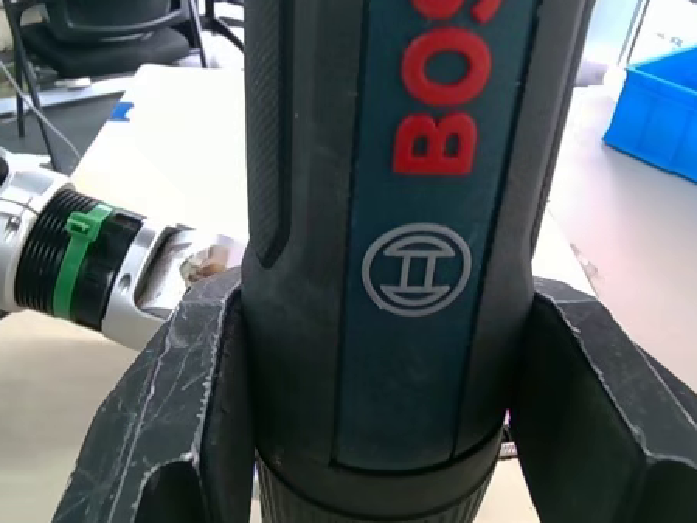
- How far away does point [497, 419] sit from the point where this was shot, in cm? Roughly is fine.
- 8 cm
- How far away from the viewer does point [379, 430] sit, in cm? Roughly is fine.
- 8 cm
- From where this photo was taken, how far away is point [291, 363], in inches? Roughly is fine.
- 3 in
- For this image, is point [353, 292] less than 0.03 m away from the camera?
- nope
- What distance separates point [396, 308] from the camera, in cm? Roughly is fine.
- 7 cm
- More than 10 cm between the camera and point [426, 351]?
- nope
